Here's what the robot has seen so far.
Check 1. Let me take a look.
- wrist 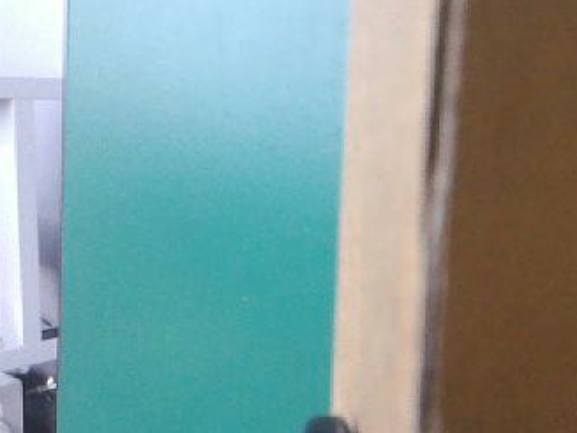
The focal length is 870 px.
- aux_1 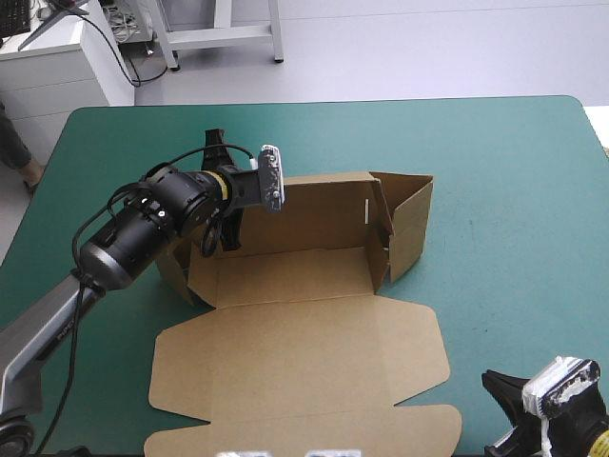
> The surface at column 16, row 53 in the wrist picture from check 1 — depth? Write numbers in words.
One hundred eighty-four centimetres.
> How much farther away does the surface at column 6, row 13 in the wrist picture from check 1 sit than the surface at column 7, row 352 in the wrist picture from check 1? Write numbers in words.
Forty-seven centimetres.
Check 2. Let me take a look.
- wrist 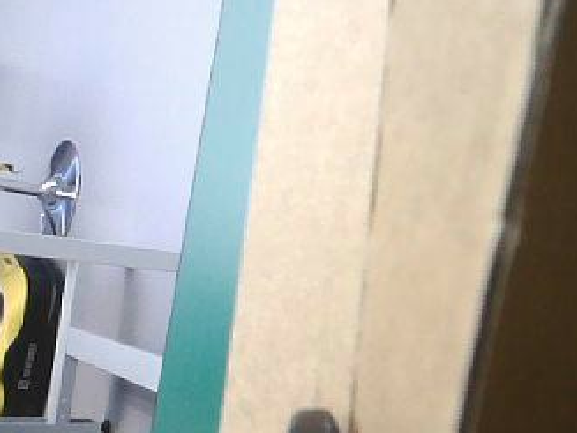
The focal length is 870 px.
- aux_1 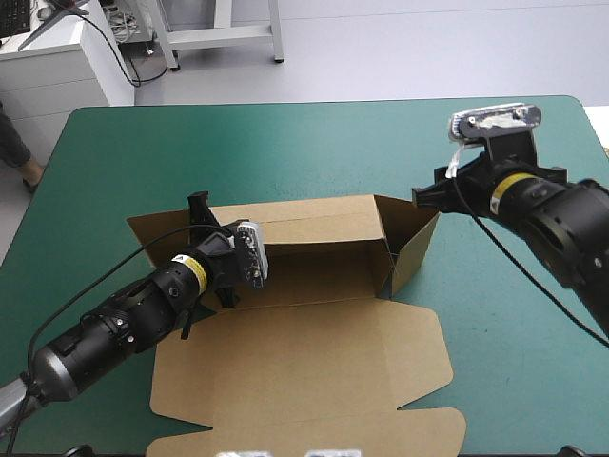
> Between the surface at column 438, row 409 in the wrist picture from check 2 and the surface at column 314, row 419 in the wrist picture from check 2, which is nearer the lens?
The surface at column 438, row 409 in the wrist picture from check 2.
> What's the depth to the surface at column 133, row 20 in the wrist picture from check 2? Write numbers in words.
Two hundred thirteen centimetres.
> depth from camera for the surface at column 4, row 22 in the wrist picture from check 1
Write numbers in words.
One hundred eighty-seven centimetres.
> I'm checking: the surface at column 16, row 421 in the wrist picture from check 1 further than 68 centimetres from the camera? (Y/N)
Y.
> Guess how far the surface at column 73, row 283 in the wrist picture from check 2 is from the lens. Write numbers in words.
Two hundred three centimetres.
